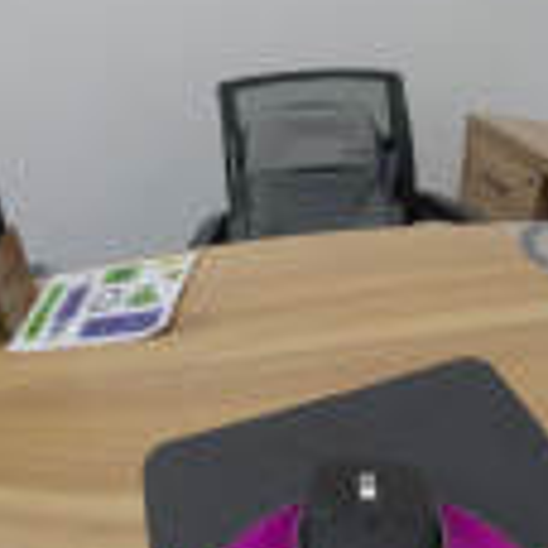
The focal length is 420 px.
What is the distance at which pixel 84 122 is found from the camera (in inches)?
56.14

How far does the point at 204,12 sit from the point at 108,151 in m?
0.617

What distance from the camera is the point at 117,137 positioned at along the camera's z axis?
1470mm

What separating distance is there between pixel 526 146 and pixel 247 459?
941 mm

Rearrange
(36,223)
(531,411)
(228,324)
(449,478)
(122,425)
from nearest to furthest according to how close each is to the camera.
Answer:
1. (449,478)
2. (531,411)
3. (122,425)
4. (228,324)
5. (36,223)

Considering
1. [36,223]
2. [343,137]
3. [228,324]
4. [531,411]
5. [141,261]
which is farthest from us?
[36,223]

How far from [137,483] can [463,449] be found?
206 mm

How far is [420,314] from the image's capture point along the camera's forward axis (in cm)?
33.7

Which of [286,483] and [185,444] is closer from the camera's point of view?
[286,483]

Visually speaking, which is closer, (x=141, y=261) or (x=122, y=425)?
(x=122, y=425)

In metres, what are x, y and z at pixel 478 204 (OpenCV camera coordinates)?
(0.584, -0.225, 1.128)

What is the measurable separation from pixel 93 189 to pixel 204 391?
1.509 m

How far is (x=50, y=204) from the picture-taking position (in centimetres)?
157.5

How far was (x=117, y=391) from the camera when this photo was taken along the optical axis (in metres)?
0.304

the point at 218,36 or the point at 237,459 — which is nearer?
the point at 237,459

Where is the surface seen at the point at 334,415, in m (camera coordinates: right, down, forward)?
(0.037, 0.090, 0.256)

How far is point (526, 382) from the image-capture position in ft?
0.840

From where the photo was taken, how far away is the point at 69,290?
451 mm

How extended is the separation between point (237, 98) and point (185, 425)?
2.599 feet

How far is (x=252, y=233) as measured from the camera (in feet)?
2.577

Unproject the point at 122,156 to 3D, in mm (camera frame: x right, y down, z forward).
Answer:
(-602, -467, 1509)

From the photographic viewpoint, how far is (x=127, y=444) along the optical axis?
0.850 ft

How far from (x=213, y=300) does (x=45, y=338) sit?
184 millimetres
